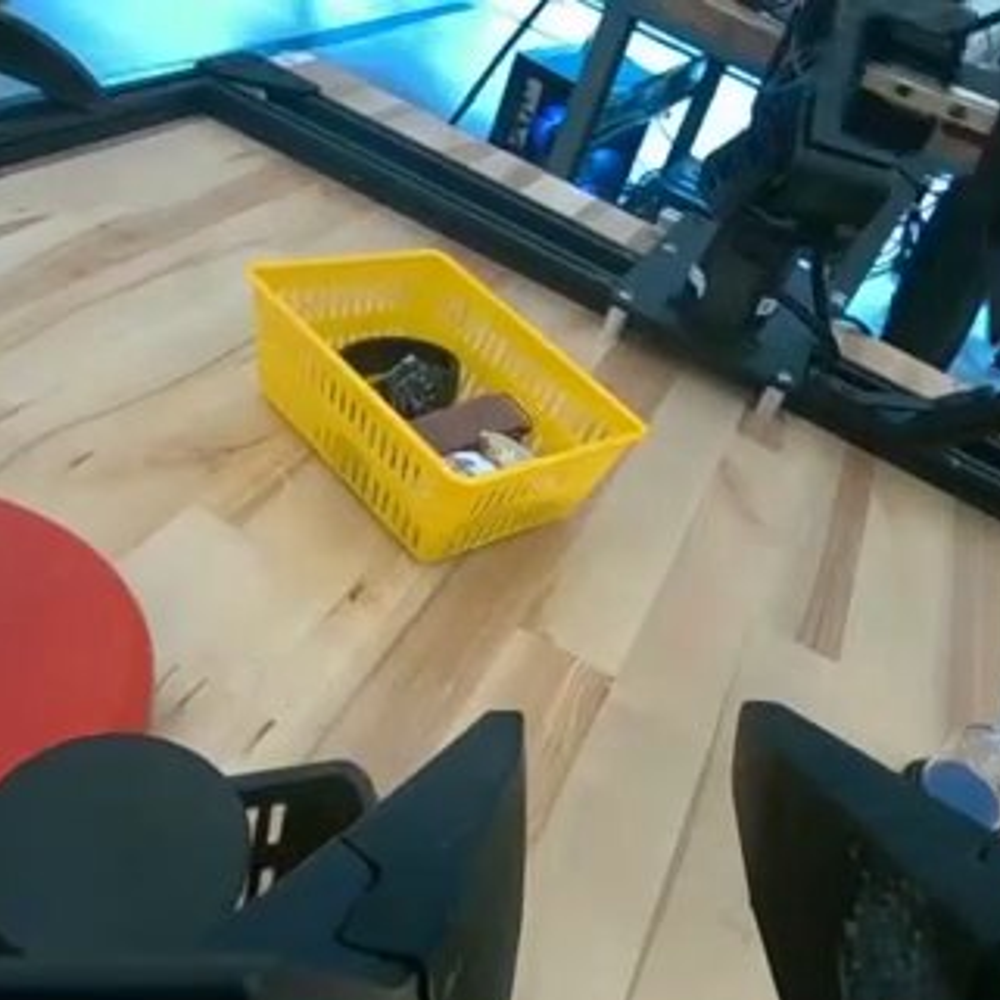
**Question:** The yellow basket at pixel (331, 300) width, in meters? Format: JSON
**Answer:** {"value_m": 0.165}

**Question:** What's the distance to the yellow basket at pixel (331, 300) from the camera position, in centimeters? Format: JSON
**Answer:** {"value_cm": 46.0}

